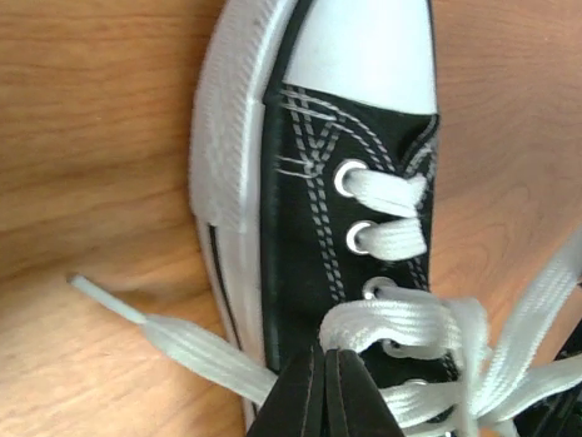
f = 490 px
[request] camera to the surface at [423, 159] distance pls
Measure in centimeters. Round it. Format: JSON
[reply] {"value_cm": 15}
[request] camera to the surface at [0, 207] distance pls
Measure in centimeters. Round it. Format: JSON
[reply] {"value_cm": 10}
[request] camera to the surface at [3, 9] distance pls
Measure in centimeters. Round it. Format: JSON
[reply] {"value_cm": 10}
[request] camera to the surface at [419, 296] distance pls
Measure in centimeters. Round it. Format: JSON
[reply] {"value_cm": 12}
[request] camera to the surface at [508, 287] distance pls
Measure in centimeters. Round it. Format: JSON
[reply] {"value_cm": 31}
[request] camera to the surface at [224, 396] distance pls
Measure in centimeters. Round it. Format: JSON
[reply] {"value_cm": 15}
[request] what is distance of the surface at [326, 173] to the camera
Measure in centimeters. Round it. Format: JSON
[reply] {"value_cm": 12}
